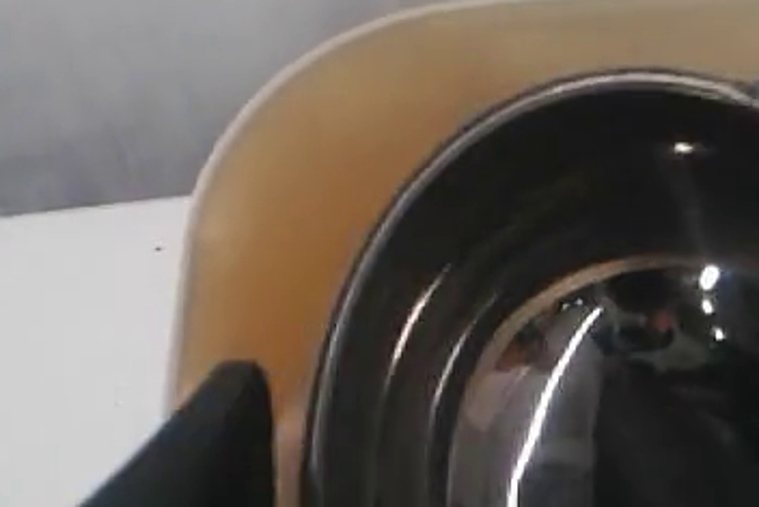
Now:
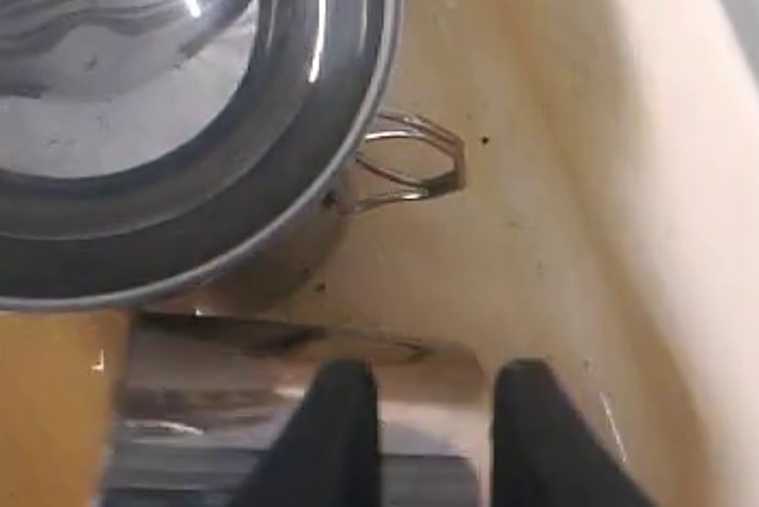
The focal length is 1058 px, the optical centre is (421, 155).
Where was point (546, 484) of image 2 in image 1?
on the gripper
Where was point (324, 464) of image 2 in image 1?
on the gripper
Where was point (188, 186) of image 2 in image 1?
out of view
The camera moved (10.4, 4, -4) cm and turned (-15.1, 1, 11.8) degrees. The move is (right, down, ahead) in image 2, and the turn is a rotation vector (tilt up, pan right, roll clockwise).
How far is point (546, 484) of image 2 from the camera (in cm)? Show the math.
Match in image 1: it moves with the camera, so can't triangulate
Estimated depth: about 8.9 cm
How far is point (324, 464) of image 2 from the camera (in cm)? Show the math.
Match in image 1: it moves with the camera, so can't triangulate
Estimated depth: about 9.1 cm
